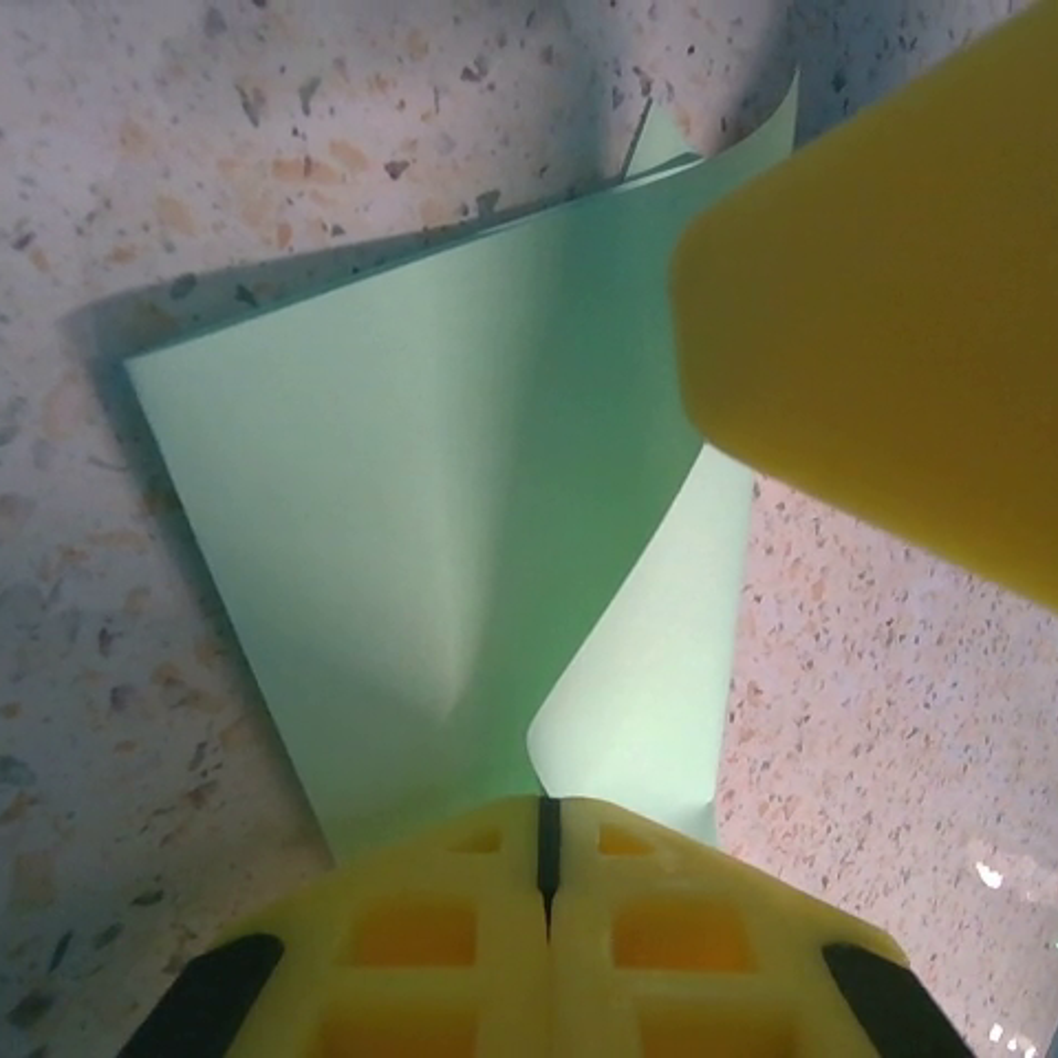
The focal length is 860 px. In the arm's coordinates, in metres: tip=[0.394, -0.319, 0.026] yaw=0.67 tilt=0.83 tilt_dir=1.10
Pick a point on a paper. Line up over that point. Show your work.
Paper: pixel (386, 486)
Where the gripper would land: (478, 804)
Error right in the picture ≈ -0.012 m
Error up in the picture ≈ 0.039 m
Picture right, in the arm's axes = (cos(yaw), sin(yaw)) = (cos(0.67), sin(0.67)) = (0.784, 0.621)
Picture up, in the arm's axes = (-sin(yaw), cos(yaw)) = (-0.621, 0.784)
Move = error right × picture right + error up × picture up = -0.012 × (0.784, 0.621) + 0.039 × (-0.621, 0.784) = (-0.034, 0.023) m
Goal = tip + move = (0.394, -0.319) + (-0.034, 0.023) = (0.360, -0.296) m
Length of the move = √((-0.034)² + 0.023²) = 0.041 m
Lined up before the move (within 0.02 m)? 0.041 ≥ 0.02, so no
